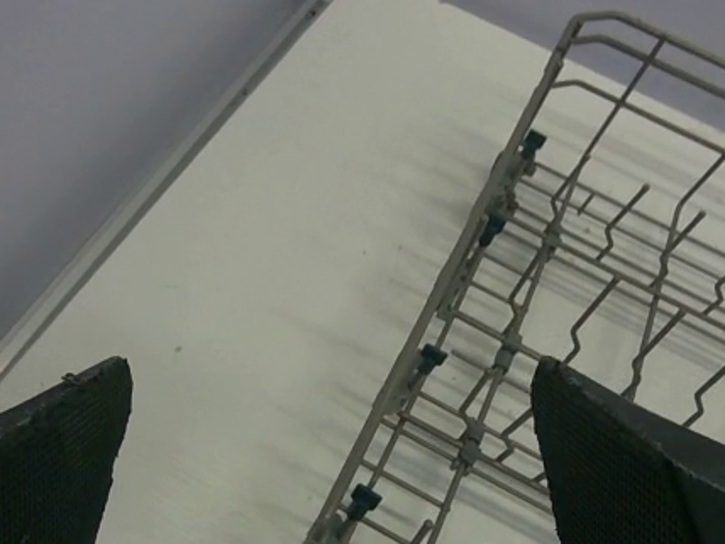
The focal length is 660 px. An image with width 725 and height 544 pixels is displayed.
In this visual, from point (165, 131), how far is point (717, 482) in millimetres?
558

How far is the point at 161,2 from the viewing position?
49.4cm

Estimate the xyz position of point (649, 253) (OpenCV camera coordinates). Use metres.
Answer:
(0.239, -0.015, 0.549)

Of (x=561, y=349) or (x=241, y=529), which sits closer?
(x=241, y=529)

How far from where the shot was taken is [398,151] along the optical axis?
0.58m

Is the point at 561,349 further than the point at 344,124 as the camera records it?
No

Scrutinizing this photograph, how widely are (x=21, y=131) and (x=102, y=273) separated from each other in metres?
0.11

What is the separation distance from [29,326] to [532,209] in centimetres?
39.8

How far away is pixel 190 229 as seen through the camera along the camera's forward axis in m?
0.50

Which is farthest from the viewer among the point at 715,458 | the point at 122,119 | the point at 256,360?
the point at 122,119

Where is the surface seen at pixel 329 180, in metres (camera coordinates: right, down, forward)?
(-0.027, -0.075, 0.547)

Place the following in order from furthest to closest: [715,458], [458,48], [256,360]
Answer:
[458,48] > [256,360] > [715,458]

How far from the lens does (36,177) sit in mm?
442

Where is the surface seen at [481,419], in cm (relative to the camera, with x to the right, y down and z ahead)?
(7.9, 9.8, 43.4)

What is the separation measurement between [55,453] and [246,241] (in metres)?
0.40

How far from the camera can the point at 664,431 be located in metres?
0.10

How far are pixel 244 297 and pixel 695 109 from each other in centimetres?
50.1

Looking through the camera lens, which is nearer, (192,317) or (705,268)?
(192,317)

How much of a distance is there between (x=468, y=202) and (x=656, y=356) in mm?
191

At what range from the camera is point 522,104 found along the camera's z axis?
0.64m

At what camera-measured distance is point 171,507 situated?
387 mm

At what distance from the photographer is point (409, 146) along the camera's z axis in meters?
0.58

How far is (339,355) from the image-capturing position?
45.9cm
